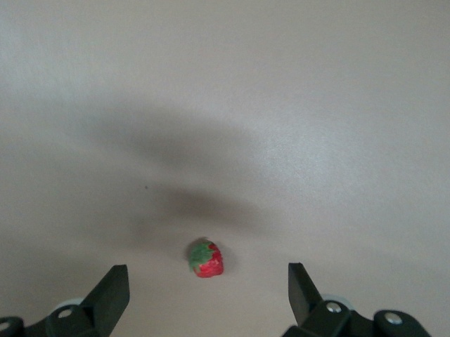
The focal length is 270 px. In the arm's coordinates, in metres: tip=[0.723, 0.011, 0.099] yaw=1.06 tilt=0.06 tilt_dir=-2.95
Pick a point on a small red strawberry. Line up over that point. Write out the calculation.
Small red strawberry: at (205, 256)
Spot straight below the gripper: (219, 222)
Error right in the image ~ -0.011 m
Error up in the image ~ -0.026 m
Image right, in the arm's axes = (cos(yaw), sin(yaw)) = (cos(1.06), sin(1.06)) = (0.489, 0.872)
Image up, in the arm's axes = (-sin(yaw), cos(yaw)) = (-0.872, 0.489)
Move = error right * image right + error up * image up = -0.011 * (0.489, 0.872) + (-0.026) * (-0.872, 0.489) = (0.017, -0.022) m
New position = tip + move = (0.723, 0.011) + (0.017, -0.022) = (0.740, -0.011) m
Distance to move = sqrt(0.017**2 + (-0.022)**2) = 0.028 m
Lined up already (within 0.02 m)? 0.028 >= 0.02, so no
